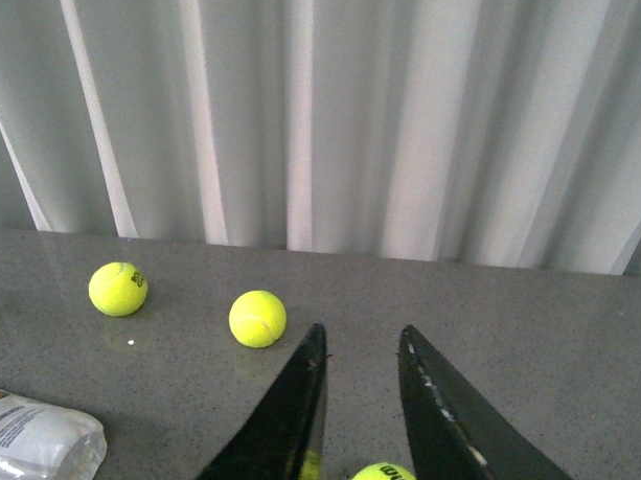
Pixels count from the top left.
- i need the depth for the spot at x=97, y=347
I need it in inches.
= 19.5
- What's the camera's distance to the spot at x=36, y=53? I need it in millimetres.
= 576
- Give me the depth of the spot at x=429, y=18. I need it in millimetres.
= 516
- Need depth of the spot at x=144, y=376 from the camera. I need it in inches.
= 18.1
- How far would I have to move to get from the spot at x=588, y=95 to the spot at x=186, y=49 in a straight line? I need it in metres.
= 0.541
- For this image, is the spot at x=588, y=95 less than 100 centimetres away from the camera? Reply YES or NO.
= YES
